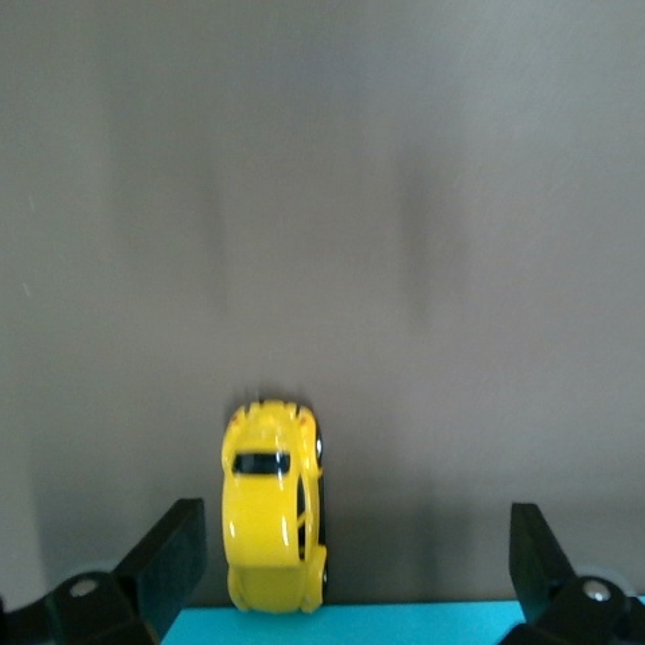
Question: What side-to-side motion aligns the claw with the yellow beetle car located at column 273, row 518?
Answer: Close to 4.3 centimetres left.

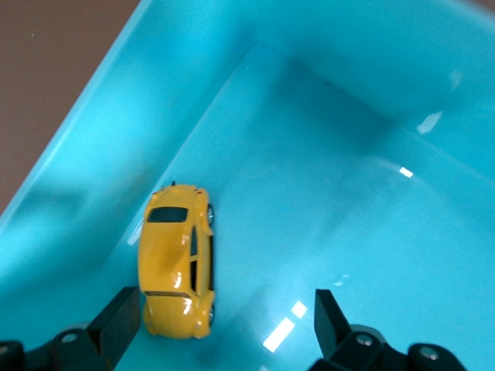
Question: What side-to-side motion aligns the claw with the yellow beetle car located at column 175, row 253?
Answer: Close to 3.4 centimetres left.

